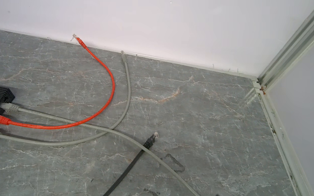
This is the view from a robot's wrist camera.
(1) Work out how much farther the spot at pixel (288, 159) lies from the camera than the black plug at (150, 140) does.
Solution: 8.1 cm.
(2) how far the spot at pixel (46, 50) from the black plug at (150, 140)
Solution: 38.0 cm.
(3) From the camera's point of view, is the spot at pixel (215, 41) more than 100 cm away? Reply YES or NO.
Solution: NO.
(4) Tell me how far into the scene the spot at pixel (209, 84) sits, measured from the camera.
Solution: 49.3 cm.
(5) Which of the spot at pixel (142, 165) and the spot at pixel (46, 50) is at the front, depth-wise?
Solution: The spot at pixel (142, 165).
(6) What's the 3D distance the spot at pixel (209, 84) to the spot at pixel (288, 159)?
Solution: 23.3 cm.
